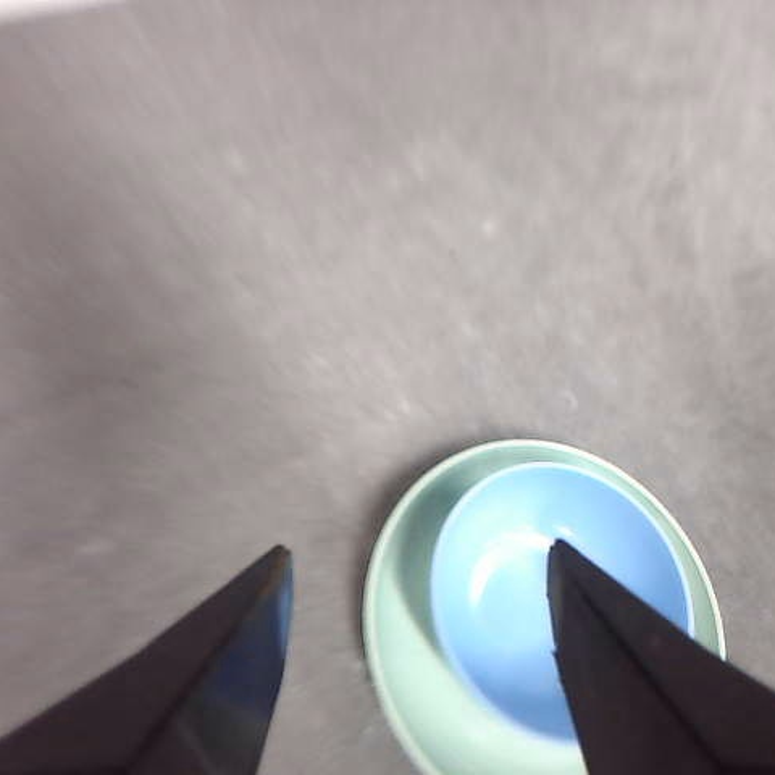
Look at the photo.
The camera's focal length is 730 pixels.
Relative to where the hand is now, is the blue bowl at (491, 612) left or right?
right
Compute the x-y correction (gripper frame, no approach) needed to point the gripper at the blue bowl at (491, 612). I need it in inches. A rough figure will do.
1 right, 7 down
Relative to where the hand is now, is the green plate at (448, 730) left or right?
right
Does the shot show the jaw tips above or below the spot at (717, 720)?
above
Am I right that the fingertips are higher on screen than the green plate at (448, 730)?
yes
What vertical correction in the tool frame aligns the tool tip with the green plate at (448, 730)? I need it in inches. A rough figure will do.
9 down
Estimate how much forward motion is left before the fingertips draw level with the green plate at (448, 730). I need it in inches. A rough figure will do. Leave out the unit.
7
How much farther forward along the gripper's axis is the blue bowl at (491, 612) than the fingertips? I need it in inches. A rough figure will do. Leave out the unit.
9
